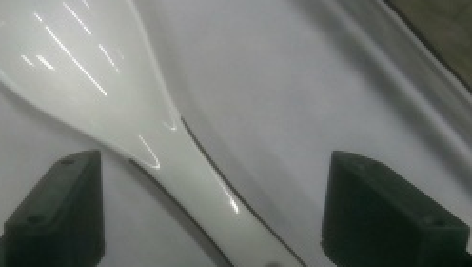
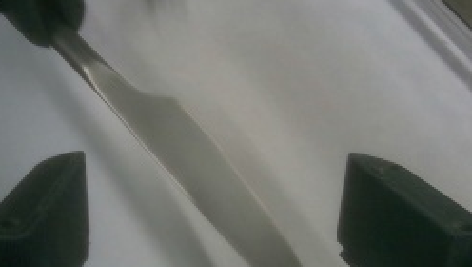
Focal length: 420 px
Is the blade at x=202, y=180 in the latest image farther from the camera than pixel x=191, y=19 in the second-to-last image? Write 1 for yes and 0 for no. 1
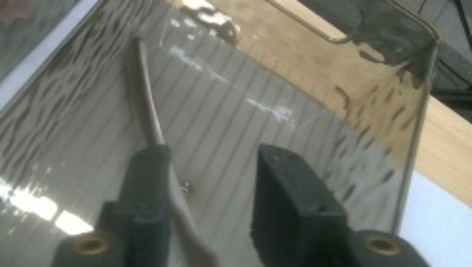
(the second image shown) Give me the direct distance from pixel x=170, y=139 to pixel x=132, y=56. 5.3 centimeters
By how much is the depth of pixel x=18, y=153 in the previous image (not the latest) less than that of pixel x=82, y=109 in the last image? 3.2 centimeters
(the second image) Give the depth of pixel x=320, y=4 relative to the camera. 24.1 centimeters
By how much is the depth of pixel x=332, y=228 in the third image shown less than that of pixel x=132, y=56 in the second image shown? 14.2 centimeters
